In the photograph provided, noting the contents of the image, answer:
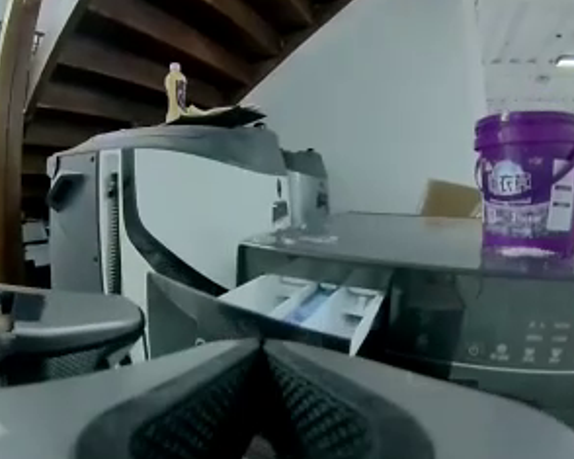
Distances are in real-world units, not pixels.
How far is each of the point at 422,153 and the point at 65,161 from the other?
1658 millimetres

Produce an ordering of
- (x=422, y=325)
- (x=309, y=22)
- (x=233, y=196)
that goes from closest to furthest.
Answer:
(x=422, y=325) < (x=233, y=196) < (x=309, y=22)

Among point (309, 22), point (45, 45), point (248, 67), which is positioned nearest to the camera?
point (45, 45)

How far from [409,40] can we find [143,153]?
1.632m

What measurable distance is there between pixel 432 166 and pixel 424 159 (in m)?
0.062

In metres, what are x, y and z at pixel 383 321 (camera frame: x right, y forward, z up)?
(0.101, 0.302, -0.097)

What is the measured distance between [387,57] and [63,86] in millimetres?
1780

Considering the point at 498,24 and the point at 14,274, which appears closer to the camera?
the point at 14,274

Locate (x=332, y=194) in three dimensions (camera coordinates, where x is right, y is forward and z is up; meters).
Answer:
(0.280, 1.780, 0.211)

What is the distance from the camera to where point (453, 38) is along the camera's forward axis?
1.376 m

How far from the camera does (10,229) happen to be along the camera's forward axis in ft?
3.422

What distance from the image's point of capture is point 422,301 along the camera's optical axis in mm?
279

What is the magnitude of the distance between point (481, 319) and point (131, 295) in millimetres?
663

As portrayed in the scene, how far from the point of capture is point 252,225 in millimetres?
676

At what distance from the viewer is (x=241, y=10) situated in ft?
4.198

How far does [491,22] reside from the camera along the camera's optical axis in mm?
2181

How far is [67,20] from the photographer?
0.785m

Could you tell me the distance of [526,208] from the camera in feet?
1.027

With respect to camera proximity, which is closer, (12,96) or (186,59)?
(12,96)

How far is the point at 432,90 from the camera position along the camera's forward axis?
1478 mm

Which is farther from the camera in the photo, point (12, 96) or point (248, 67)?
point (248, 67)

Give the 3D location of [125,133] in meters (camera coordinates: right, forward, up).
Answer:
(-0.396, 0.640, 0.230)

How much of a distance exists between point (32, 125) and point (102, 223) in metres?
1.127
